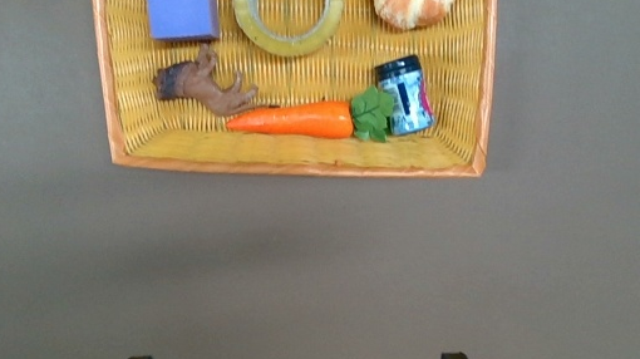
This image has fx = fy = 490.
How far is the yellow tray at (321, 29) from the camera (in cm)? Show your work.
Actual size ≈ 39.2 cm
Edge pixels: (96, 29), (495, 29)
Size in the image = 495 - 96 = 399 px
Distance = focal length × actual size / size in the image = 490 × 39.2 / 399 = 48.1 cm
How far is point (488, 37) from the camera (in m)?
0.481
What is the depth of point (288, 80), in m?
0.549
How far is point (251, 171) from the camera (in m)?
0.511
